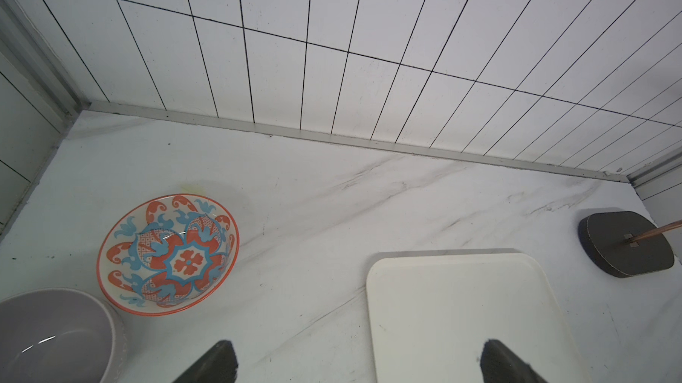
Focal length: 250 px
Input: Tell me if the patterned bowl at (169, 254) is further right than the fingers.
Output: No
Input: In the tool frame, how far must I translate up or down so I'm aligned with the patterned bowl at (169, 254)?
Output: Down: 8.6 cm
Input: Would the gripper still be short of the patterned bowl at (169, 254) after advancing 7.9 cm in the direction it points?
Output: Yes
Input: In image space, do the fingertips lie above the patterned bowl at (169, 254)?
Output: No
